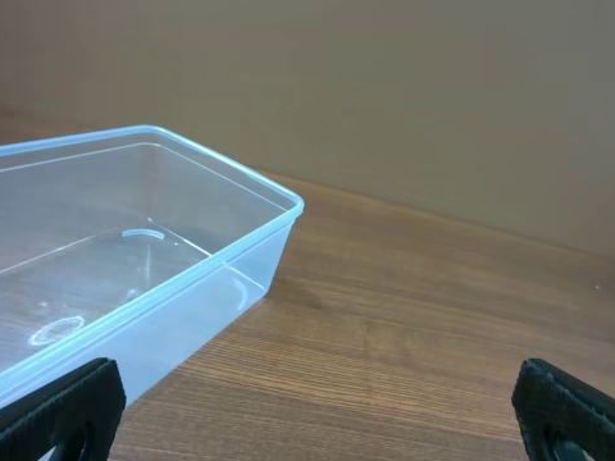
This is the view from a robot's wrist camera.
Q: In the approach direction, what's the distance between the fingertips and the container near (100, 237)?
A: 0.275 meters
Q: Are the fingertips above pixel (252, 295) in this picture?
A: no
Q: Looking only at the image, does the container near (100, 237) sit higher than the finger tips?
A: yes
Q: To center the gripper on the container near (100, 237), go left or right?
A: left
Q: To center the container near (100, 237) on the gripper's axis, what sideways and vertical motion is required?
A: left by 0.207 meters; down by 0.103 meters
